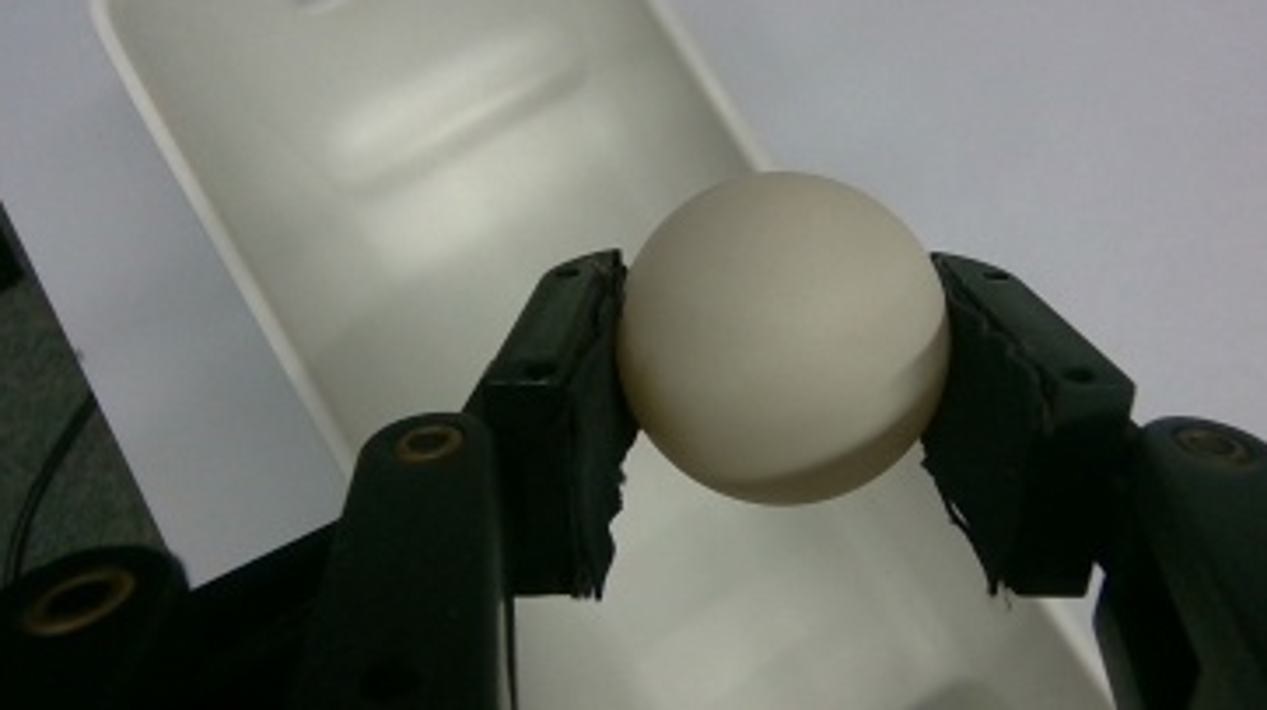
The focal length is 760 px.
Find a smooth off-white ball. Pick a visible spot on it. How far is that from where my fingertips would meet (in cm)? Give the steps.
Where the fingertips would meet: pixel (768, 341), depth ≈ 11.4 cm
Smooth off-white ball: pixel (782, 341), depth ≈ 8.5 cm
Ahead = object depth - fingertip depth = 8.5 - 11.4 = -2.9 cm
Right of the fingertips ≈ -0.1 cm
Down from the fingertips ≈ -0.2 cm
Straight-line distance = √(ahead² + right² + down²) = √((-2.9)² + (-0.1)² + (-0.2)²) = 2.9 cm
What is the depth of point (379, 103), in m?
0.233
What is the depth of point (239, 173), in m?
0.201
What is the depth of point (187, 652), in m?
0.058
